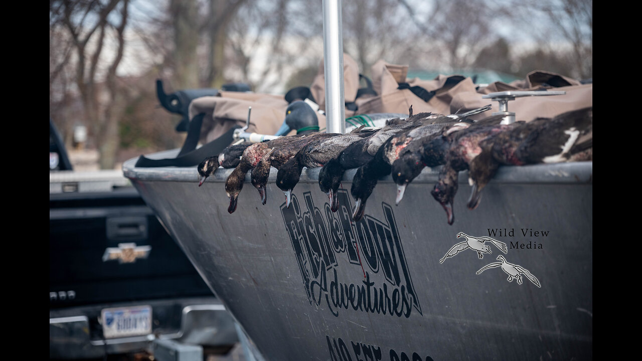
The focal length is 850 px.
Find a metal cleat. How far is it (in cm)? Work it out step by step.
Position in the image: (512, 96)
Opposite edges: (481, 97), (566, 92)
Apparent span = √((566 − 481)² + (97 − 92)²) = 85 px
Real span ≈ 28.3 cm
Distance from the camera = focal length × real span / apparent span = 850 × 28.3 / 85 = 283.0 cm
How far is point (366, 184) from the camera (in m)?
2.821
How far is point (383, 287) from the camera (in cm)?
303.4
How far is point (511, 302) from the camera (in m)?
2.688
